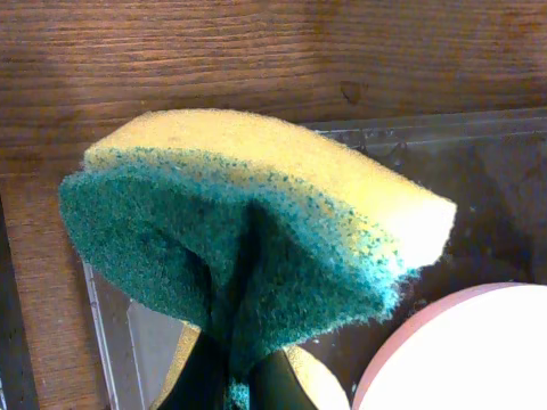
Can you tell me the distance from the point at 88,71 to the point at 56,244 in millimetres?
88

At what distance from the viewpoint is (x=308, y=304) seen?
0.07 metres

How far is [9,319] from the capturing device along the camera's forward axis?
181 mm

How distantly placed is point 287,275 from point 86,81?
0.498ft

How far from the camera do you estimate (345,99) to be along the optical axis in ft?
0.65

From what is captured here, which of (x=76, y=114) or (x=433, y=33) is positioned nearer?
(x=76, y=114)

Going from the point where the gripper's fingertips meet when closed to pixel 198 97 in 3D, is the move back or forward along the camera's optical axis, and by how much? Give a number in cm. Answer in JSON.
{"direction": "forward", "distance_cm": 8.5}

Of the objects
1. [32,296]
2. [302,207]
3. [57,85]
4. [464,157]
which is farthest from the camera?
[464,157]

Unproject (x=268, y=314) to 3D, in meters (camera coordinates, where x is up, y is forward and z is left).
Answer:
(-0.021, 0.071, 0.001)

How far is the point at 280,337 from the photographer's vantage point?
2.82 inches

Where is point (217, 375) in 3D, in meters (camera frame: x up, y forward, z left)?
(-0.032, 0.068, 0.011)

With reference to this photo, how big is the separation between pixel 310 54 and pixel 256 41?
28 mm

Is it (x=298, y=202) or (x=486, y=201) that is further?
(x=486, y=201)

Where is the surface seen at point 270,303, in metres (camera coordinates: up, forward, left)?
(-0.019, 0.071, 0.001)

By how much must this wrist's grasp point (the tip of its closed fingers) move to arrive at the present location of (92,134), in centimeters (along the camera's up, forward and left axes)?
(6.8, 7.8, 7.9)

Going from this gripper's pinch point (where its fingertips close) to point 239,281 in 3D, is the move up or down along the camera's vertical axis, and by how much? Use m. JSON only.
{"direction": "up", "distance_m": 0.018}

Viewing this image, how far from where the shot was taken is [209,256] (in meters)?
0.07

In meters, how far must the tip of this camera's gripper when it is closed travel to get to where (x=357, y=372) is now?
0.18

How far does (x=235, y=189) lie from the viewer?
0.209 ft

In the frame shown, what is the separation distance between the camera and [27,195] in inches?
6.77

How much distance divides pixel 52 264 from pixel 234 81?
133 mm

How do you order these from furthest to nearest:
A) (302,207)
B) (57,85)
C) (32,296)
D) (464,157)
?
1. (464,157)
2. (32,296)
3. (57,85)
4. (302,207)

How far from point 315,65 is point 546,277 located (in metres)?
0.21

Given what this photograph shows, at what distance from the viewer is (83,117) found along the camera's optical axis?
170 millimetres

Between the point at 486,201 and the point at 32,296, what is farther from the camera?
the point at 486,201

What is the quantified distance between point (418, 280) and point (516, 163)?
0.09 meters

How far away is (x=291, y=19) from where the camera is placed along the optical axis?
7.14 inches
